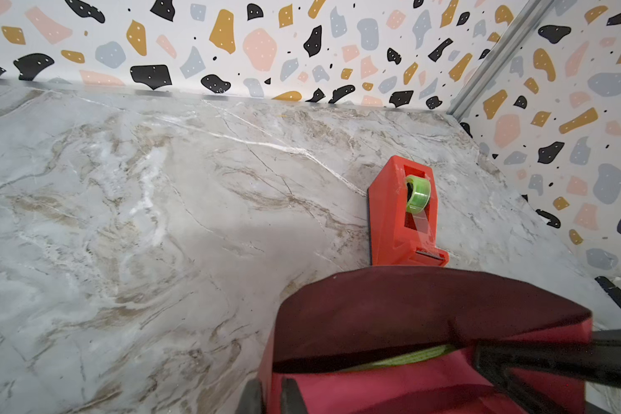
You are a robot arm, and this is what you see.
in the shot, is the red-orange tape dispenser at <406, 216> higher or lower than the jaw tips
higher

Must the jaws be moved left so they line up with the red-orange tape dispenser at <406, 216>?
no

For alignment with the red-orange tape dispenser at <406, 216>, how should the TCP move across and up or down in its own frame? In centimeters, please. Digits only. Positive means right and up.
15.9, -3.8

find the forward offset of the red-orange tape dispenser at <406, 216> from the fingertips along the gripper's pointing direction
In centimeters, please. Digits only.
24.1

